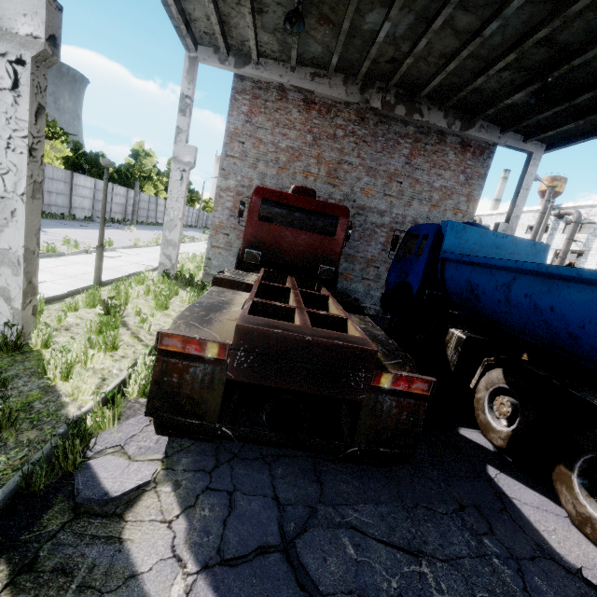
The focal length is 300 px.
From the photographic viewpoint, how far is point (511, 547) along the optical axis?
3041 mm

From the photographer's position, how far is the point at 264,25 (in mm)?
8602

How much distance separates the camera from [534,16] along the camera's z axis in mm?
6637

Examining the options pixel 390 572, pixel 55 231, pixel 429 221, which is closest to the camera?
pixel 390 572

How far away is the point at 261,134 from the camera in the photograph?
11352mm

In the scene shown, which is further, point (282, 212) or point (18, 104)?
point (282, 212)

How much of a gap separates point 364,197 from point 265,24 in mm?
6290

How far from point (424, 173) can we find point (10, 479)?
1380 centimetres

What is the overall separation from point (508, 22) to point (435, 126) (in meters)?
4.15

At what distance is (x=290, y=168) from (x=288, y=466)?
1083 centimetres

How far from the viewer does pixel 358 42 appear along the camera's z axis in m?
8.74

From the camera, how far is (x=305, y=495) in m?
3.10

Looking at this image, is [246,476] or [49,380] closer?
[246,476]

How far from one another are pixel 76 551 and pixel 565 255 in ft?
121

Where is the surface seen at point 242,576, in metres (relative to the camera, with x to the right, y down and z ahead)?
(-0.41, 2.08, 2.23)

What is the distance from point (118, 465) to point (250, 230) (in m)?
6.46

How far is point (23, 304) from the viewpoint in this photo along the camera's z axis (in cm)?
462

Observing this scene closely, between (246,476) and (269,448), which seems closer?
(246,476)

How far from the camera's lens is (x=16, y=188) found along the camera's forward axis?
4242 millimetres

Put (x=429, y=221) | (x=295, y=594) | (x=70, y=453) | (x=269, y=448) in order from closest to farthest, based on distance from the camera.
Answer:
(x=295, y=594), (x=70, y=453), (x=269, y=448), (x=429, y=221)

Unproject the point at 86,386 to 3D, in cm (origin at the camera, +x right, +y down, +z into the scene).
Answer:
(-269, 112, 378)

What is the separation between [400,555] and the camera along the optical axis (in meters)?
2.64

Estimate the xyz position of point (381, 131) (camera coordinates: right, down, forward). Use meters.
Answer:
(3.21, -6.48, 11.61)
